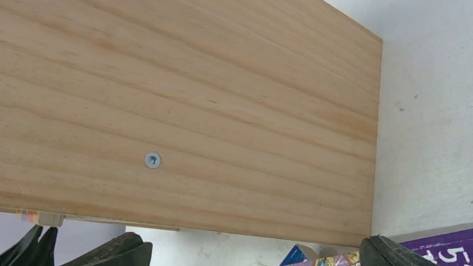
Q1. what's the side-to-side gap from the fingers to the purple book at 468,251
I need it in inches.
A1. right by 5.5 inches

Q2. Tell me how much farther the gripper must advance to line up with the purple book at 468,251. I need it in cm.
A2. 5.1 centimetres

